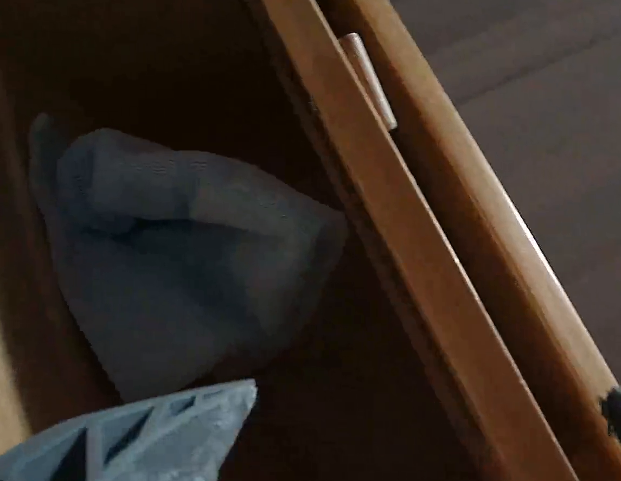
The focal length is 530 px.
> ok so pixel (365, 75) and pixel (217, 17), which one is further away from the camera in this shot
Pixel (217, 17) is deeper.
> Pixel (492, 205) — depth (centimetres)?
I'd say 19.7 centimeters.
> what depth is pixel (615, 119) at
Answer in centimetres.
Close to 107.5 centimeters.
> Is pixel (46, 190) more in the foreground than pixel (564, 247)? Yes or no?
Yes.
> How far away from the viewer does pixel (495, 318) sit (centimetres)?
19.9 centimeters from the camera.
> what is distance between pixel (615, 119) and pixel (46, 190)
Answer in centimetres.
115.9 centimeters
